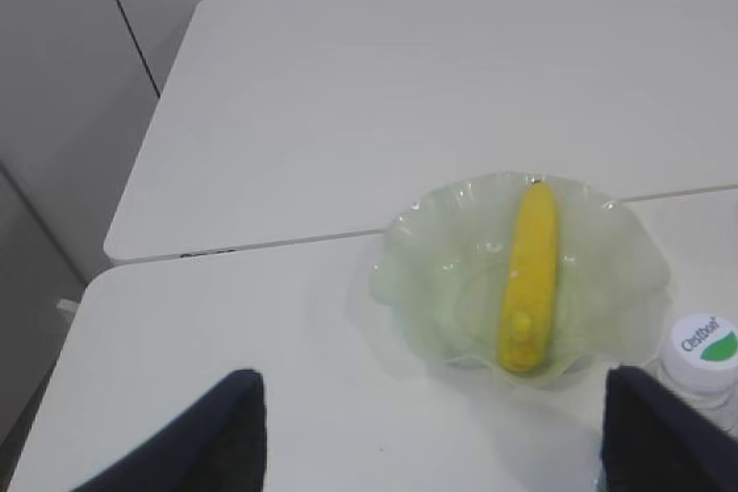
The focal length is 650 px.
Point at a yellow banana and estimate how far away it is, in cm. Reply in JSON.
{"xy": [524, 330], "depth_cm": 40.2}
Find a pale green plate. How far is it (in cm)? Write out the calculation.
Position in the image: (440, 271)
Endpoints: (383, 243), (667, 307)
Span in pixels = √((667 - 383)² + (307 - 243)²) = 291 px
Actual span ≈ 23.0 cm
Depth = focal length · actual span / span in pixels = 650 · 23.0 / 291 = 51.4 cm
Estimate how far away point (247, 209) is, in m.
0.648
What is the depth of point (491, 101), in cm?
74.8
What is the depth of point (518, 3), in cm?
91.9
